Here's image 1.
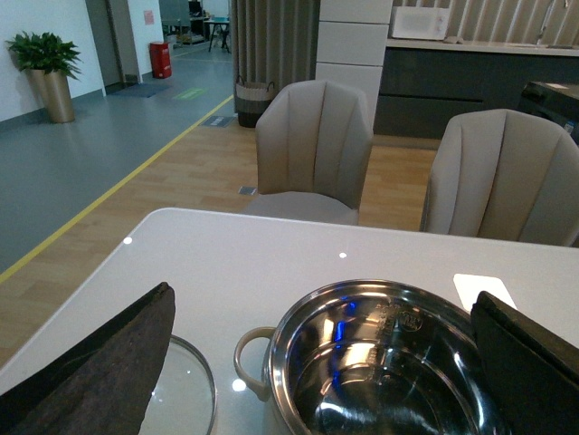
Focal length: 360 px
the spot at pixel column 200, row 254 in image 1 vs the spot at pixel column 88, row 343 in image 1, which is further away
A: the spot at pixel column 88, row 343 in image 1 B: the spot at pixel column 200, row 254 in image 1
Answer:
B
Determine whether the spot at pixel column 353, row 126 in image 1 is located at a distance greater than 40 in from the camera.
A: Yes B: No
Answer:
A
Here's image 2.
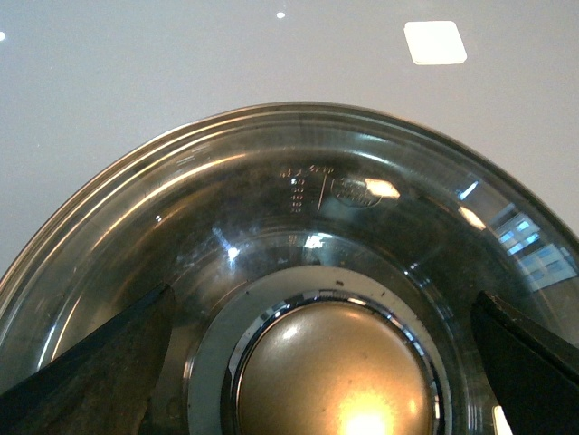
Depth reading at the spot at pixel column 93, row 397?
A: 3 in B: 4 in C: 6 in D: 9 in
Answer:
A
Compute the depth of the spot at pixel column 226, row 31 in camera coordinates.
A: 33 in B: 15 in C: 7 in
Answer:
B
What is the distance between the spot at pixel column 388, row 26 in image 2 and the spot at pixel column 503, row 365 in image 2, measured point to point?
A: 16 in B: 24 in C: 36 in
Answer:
A
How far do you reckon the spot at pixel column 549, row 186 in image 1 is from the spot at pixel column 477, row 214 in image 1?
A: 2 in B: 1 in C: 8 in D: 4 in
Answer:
C
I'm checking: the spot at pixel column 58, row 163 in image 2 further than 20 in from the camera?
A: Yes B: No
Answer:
B
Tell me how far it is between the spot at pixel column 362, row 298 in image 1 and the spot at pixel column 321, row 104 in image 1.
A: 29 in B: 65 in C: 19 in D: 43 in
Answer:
D
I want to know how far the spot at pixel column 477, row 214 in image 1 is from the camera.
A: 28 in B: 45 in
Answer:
B
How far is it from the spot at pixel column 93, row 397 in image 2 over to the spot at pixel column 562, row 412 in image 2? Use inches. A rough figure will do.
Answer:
4 in.
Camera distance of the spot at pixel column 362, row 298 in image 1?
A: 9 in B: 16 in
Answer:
B
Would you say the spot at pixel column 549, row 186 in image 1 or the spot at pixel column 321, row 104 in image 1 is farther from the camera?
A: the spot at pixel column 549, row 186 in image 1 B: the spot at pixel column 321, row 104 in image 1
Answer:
B
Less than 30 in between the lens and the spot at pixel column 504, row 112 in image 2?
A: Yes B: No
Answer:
A
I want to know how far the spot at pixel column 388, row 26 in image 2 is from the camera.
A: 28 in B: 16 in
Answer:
B
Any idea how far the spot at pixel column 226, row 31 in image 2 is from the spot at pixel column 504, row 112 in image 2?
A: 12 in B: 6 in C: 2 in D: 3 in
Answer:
A
